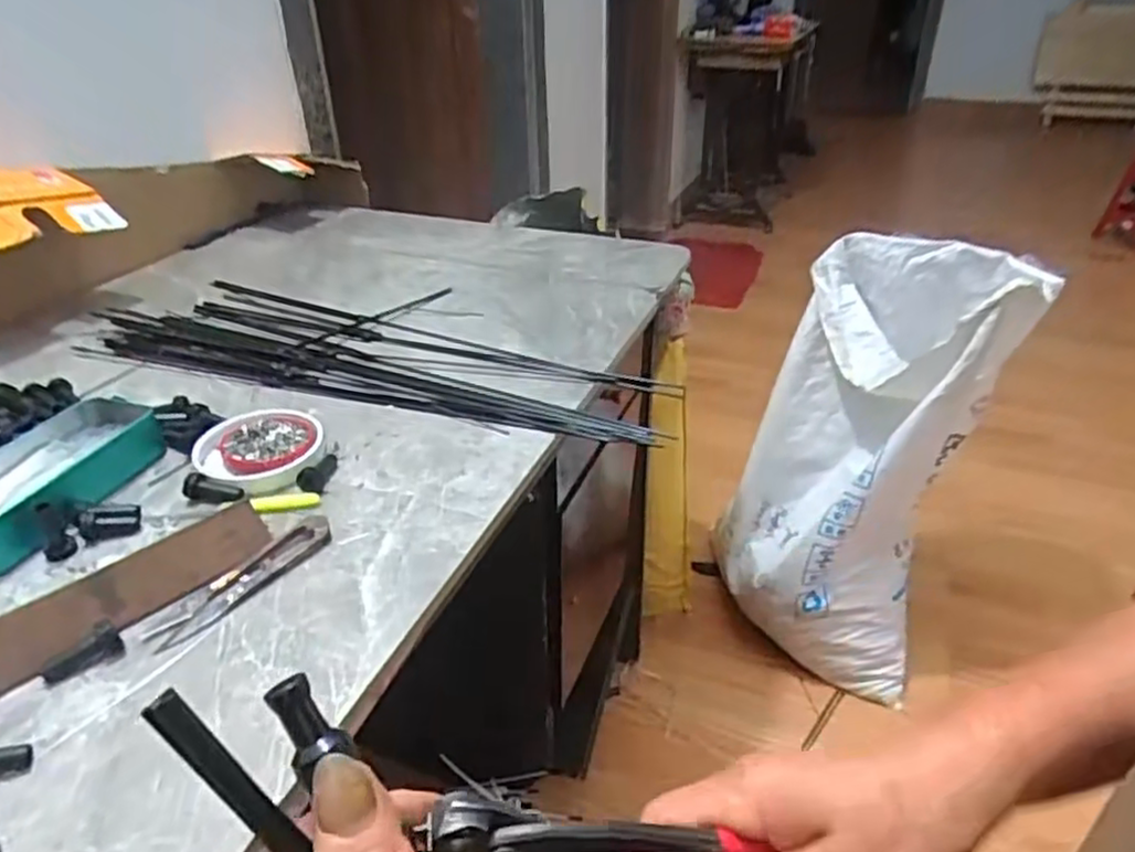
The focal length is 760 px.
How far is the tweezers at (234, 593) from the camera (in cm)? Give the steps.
Edge pixels: (148, 643), (330, 525)
Real size parallel to the image plane ≈ 13.0 cm
Size in pixels = sqrt((330 - 148)^2 + (643 - 525)^2) = 217 px
Depth = focal length * real size / size in pixels = 760 * 13.0 / 217 = 45.5 cm
